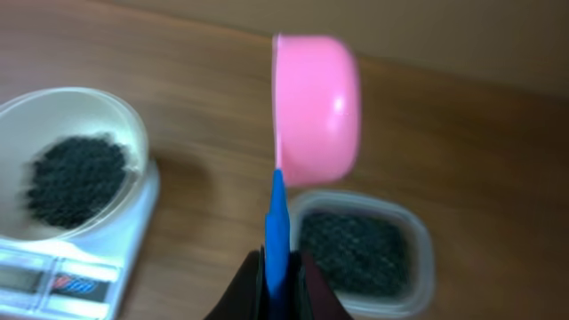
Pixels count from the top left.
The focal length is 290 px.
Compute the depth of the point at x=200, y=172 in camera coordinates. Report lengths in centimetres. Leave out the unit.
40.2
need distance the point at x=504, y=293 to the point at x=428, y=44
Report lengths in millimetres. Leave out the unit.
390
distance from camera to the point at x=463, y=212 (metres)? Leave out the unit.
0.420
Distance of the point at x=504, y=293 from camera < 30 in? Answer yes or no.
Yes.
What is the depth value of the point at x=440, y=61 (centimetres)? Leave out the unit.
51.0
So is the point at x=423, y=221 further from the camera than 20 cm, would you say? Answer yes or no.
Yes.
